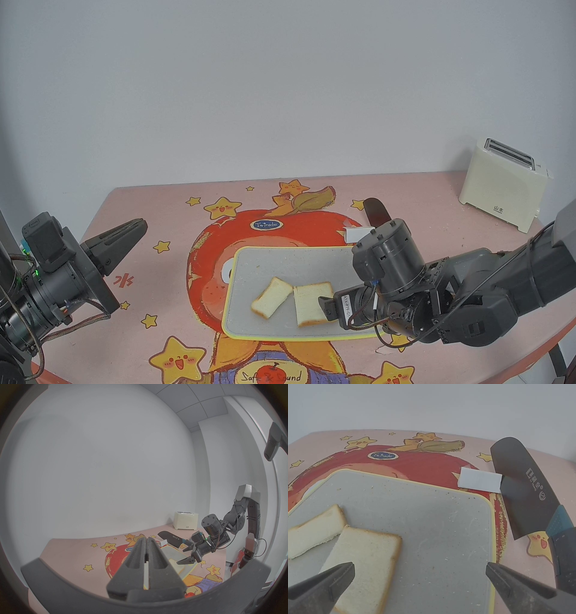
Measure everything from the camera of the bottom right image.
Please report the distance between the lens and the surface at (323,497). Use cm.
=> 16.6cm
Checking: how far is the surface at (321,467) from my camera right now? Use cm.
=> 23.2cm
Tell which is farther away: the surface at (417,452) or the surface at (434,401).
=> the surface at (434,401)
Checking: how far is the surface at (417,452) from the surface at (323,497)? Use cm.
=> 19.6cm
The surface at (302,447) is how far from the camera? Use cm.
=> 31.8cm
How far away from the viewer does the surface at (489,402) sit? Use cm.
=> 30.9cm
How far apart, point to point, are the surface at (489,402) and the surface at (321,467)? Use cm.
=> 42.5cm
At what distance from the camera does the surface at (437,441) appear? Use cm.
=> 33.2cm
